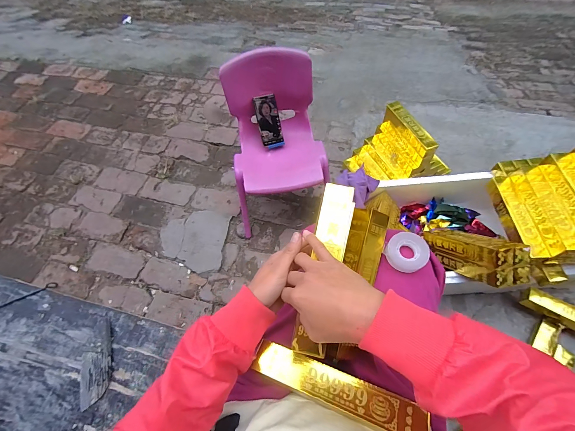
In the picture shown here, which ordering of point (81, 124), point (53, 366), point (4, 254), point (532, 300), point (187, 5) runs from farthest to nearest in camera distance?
point (187, 5), point (81, 124), point (4, 254), point (53, 366), point (532, 300)

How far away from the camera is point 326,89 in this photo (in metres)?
1.315

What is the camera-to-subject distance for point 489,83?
1280 millimetres

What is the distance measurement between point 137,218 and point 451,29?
2.235 metres

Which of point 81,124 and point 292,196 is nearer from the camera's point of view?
point 292,196

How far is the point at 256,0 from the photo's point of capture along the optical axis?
2165 millimetres

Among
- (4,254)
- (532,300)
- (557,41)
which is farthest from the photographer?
(557,41)

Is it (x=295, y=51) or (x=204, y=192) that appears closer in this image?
(x=295, y=51)

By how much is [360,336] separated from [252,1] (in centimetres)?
270.5

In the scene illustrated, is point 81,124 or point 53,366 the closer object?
point 53,366

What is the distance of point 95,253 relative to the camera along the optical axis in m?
1.014

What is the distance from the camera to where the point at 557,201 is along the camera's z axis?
0.596 m

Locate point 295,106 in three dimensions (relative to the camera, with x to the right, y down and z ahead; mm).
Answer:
(28, -356, 853)

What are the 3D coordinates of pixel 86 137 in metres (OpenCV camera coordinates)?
(-0.997, -0.390, 1.295)

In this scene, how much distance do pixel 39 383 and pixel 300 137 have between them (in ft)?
3.694

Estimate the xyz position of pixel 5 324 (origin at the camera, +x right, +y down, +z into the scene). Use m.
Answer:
(-0.952, 0.369, 0.882)

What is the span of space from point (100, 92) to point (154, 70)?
0.313 m

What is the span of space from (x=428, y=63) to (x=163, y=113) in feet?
4.710

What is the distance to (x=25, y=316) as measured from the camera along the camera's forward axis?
0.893 metres

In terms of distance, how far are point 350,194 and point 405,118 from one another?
0.618 m

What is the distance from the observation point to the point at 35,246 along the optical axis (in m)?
1.052

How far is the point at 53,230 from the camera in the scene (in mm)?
1075

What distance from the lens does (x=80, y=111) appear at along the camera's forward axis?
1.398m
